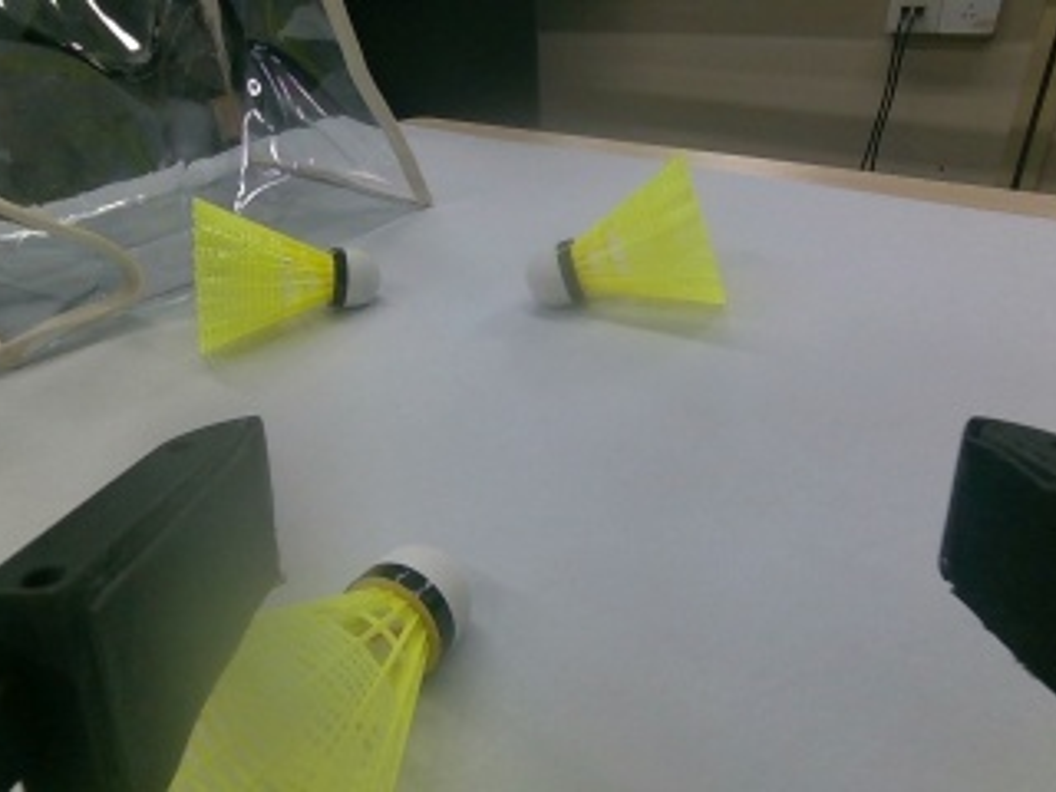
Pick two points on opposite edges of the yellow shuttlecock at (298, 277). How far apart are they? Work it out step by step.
Actual size ≈ 7.5 cm
Edge pixels: (196, 277), (377, 277)
Size in pixels = 377 − 196 = 181 px
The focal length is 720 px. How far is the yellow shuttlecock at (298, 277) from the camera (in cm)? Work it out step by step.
Depth = focal length × actual size / size in pixels = 720 × 7.5 / 181 = 29.8 cm
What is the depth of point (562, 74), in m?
1.700
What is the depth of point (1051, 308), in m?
0.282
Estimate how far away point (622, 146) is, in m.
0.588
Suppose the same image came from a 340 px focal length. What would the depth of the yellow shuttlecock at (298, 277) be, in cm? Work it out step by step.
Depth = focal length × actual size / size in pixels = 340 × 7.5 / 181 = 14.1 cm
